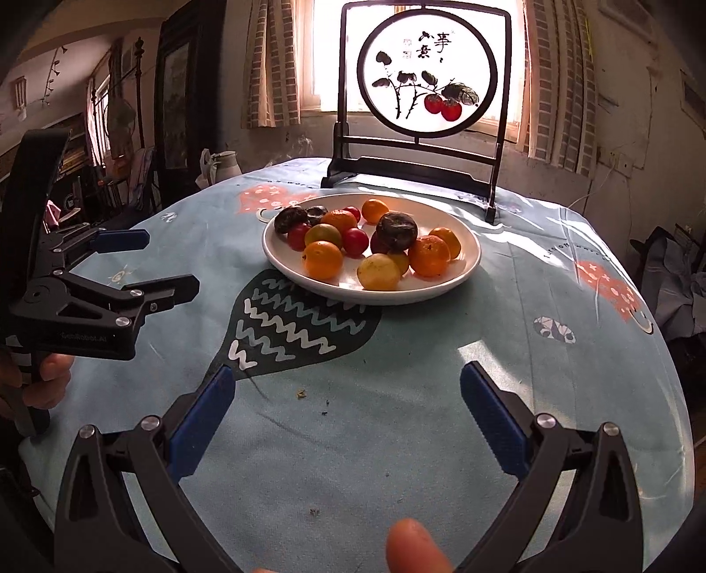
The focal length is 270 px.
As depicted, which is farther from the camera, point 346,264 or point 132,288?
point 346,264

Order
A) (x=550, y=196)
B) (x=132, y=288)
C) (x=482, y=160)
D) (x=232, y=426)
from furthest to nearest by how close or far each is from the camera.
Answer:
(x=550, y=196)
(x=482, y=160)
(x=232, y=426)
(x=132, y=288)

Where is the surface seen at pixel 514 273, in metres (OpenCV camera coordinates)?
(0.204, -0.017, 0.292)

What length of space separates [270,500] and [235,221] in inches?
15.34

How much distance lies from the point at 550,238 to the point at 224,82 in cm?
179.8

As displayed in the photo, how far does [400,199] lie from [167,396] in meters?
0.397

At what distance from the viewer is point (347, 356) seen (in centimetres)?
20.8

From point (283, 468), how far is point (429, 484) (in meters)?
0.087

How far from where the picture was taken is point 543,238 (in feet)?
1.245

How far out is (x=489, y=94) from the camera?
1.144 feet

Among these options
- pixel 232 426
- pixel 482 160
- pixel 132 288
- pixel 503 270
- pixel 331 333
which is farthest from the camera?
pixel 482 160

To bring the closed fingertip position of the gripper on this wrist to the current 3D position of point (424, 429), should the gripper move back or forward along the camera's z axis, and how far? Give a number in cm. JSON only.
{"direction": "forward", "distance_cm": 2.3}

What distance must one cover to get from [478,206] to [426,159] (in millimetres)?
671

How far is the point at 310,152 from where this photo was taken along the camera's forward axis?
115.6 centimetres

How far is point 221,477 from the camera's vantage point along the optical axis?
122 millimetres

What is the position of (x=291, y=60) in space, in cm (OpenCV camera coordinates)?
(-26.9, -105.9, 91.0)

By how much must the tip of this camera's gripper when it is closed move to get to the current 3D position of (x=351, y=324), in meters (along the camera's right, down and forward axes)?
(0.000, -0.004, 0.105)

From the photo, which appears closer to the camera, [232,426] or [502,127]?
[232,426]

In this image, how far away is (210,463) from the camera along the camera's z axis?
0.128 meters

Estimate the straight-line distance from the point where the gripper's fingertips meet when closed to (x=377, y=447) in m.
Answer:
0.066

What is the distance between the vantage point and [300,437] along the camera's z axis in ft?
0.499

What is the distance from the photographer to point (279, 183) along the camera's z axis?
55.6cm

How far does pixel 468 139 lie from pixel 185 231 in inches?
42.38

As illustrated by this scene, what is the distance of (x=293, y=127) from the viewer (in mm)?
1207

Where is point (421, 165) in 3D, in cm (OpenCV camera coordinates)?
(15.1, -25.8, 51.9)

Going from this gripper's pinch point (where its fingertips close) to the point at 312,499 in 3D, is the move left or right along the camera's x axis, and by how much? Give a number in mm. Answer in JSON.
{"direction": "left", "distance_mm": 22}

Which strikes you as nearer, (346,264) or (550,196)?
(346,264)
